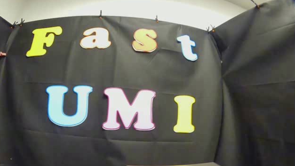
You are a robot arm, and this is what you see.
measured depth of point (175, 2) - 1377 mm
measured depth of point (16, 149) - 587 mm
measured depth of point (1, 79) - 700 mm
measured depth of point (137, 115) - 861 mm
